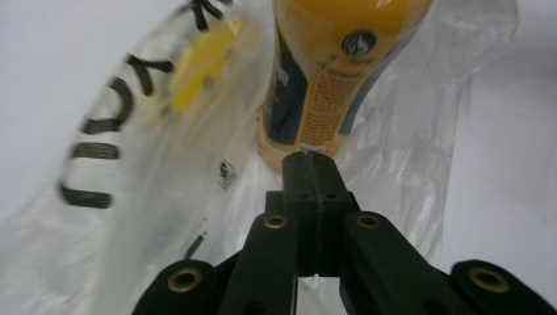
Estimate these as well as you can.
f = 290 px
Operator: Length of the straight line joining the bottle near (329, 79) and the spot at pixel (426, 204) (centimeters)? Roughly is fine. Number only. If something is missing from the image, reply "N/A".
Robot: 13
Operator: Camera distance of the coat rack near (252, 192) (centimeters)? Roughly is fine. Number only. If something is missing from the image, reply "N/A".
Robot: N/A
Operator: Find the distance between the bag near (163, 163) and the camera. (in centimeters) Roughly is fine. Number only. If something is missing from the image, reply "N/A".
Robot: 19
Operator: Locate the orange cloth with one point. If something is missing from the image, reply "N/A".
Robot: N/A
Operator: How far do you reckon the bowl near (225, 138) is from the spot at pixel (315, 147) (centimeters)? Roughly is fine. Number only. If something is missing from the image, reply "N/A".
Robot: N/A
